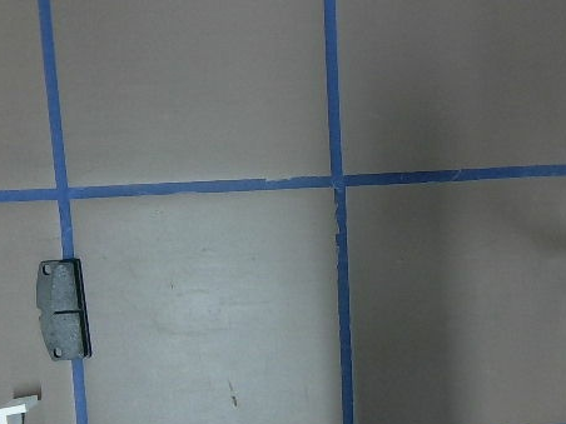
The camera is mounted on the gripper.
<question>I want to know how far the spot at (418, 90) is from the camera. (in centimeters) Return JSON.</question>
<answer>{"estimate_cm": 50.2}</answer>
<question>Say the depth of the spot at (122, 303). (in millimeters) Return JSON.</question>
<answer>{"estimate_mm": 520}</answer>
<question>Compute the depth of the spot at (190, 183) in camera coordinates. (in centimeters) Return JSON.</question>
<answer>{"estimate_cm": 51.2}</answer>
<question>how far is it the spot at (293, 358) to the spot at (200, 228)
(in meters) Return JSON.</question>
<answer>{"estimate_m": 0.143}</answer>
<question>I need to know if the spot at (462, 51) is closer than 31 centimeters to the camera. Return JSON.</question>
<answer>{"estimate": false}</answer>
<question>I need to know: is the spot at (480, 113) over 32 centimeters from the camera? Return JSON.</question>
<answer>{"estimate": true}</answer>
